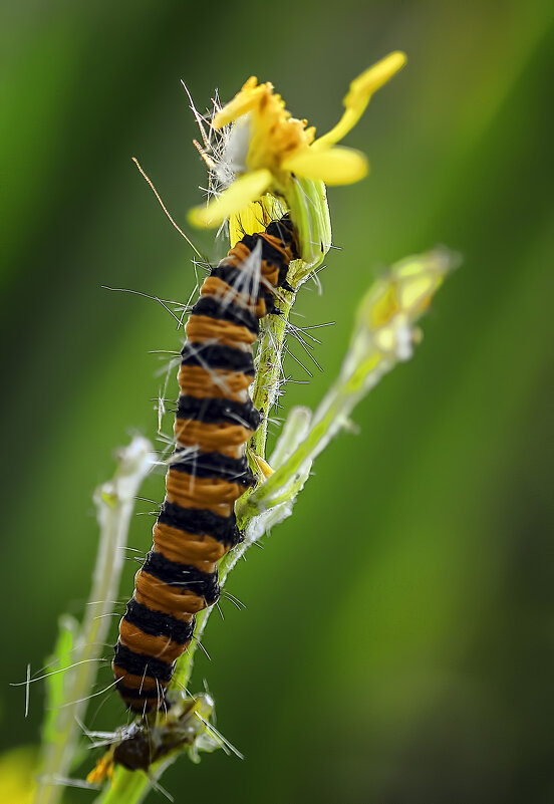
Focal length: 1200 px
The yellow petal near column 362, row 96 appears at a camera distance of 54 millimetres.
The distance from the camera to the yellow flower near column 289, row 159 is 58 millimetres.
In this image, the depth of point column 178, row 615 is roughly 65 millimetres.
The camera sees point column 233, row 306 at a depth of 62 millimetres.
The distance between the lens and point column 223, row 442 is 62 millimetres.
